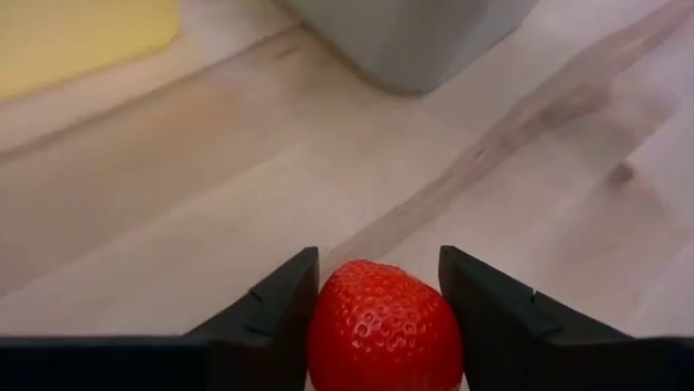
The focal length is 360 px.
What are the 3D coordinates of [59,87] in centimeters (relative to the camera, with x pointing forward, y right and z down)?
(13.7, -11.1, -4.1)

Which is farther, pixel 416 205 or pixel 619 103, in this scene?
pixel 619 103

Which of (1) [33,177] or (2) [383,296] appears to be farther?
(1) [33,177]

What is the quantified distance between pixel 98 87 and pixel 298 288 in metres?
0.125

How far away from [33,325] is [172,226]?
0.151 feet

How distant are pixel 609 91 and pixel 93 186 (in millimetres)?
249

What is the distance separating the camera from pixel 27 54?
125 mm

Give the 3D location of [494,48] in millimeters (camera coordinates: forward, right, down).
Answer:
(192, 80, -80)

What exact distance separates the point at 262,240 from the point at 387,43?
9.2 centimetres

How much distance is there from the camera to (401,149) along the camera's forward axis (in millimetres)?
154

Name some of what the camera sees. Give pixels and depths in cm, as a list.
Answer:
- red strawberry (386, 326): 7.9 cm

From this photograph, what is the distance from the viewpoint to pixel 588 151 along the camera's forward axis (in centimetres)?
17.2

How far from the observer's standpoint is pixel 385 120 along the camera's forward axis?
15.9cm

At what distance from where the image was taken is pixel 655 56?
214mm

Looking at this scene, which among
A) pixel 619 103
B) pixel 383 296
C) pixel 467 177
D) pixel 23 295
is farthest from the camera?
pixel 619 103

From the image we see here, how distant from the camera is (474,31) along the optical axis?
143 millimetres

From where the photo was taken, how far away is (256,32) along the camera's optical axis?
0.167m

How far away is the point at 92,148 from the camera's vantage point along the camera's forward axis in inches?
5.12
